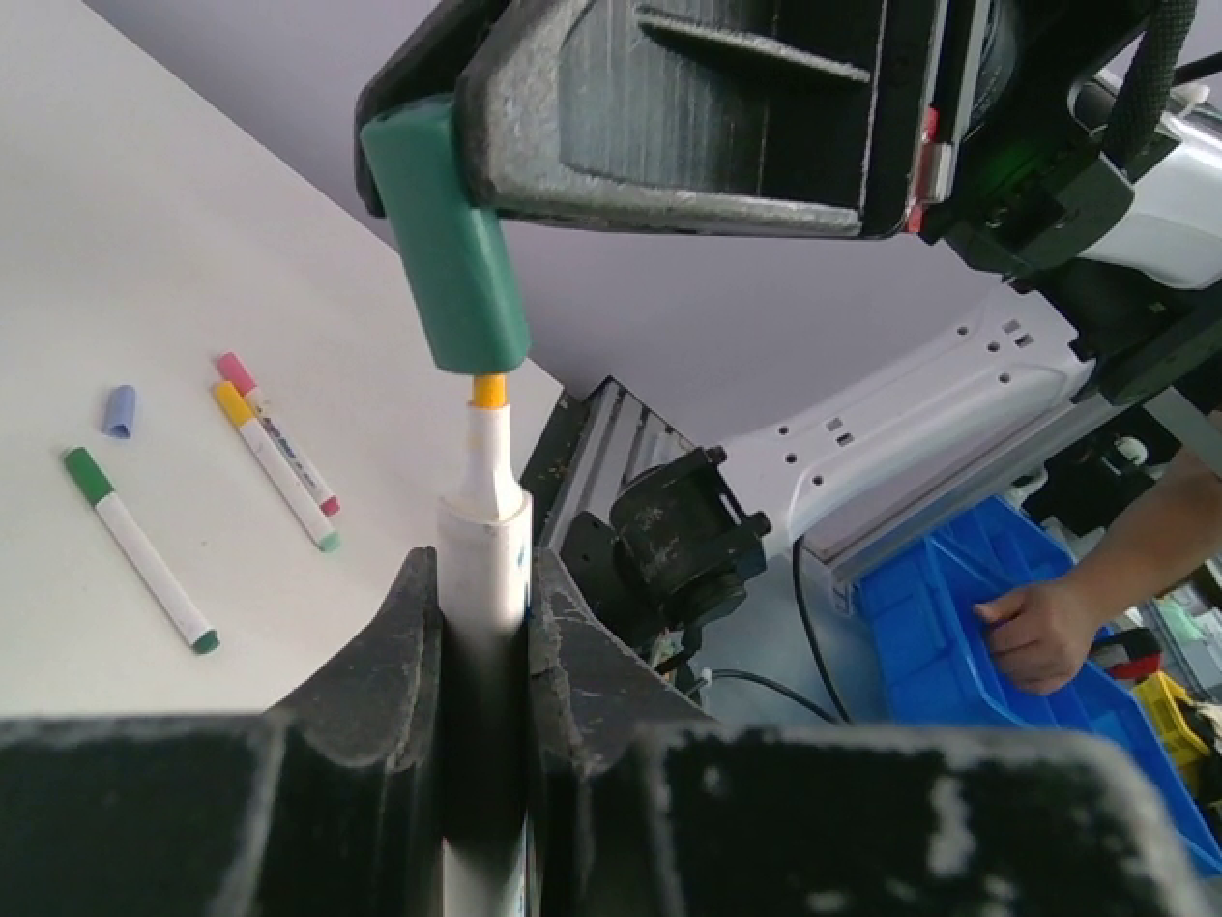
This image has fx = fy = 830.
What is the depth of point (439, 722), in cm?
9.7
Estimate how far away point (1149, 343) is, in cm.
41.0
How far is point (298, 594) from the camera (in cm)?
45.0
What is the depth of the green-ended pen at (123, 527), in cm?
42.2
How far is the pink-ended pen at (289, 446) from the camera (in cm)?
53.1
